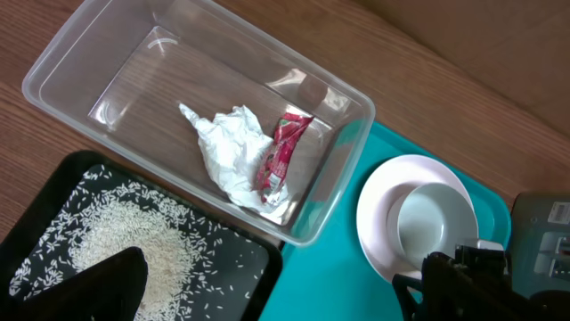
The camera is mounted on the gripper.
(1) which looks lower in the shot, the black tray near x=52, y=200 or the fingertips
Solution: The fingertips
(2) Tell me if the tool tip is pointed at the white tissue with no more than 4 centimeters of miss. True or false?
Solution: False
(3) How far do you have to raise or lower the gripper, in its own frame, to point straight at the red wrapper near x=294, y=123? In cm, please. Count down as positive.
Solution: +5.4
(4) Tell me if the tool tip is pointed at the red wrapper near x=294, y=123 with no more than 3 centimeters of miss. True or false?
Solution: False
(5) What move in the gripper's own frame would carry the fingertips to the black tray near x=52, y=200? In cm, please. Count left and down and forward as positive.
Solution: (+26.6, +11.0, +20.1)
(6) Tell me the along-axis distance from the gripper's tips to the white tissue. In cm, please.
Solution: 24.9
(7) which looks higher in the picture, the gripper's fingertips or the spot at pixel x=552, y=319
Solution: The gripper's fingertips
